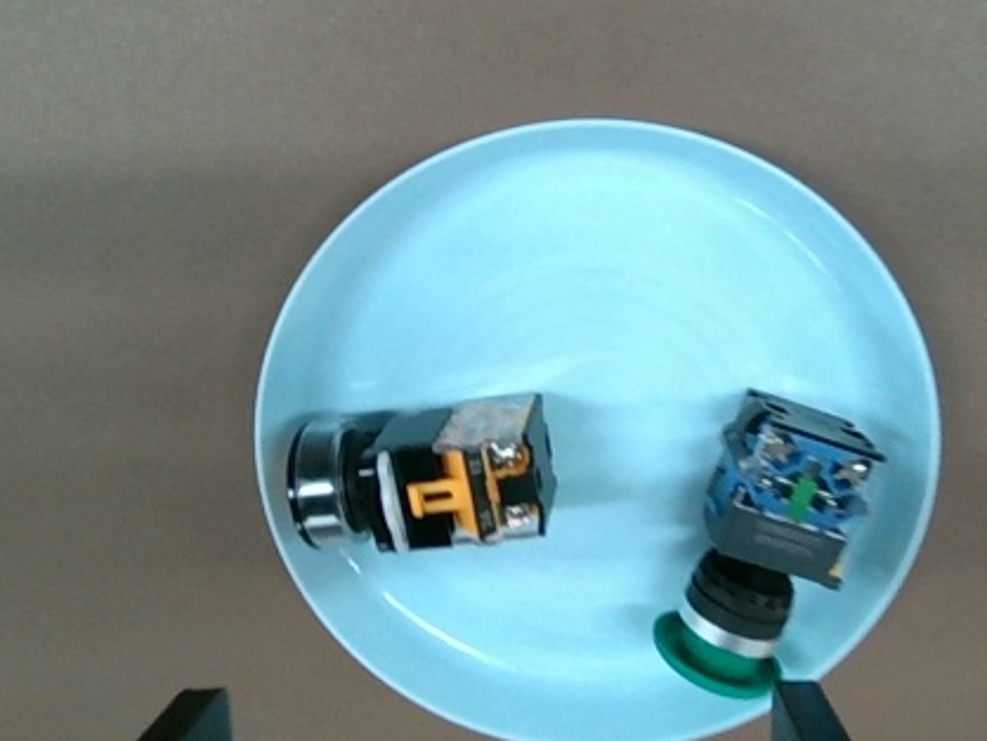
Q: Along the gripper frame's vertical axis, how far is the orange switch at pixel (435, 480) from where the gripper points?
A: Up by 1.0 in.
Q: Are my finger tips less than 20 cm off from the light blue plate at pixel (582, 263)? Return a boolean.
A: True
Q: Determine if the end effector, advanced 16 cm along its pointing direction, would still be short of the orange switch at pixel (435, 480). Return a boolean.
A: False
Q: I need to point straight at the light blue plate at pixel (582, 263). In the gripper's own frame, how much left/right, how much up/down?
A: Right by 0.6 in / up by 3.2 in.
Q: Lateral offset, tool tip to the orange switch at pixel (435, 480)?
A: Left by 0.9 in.
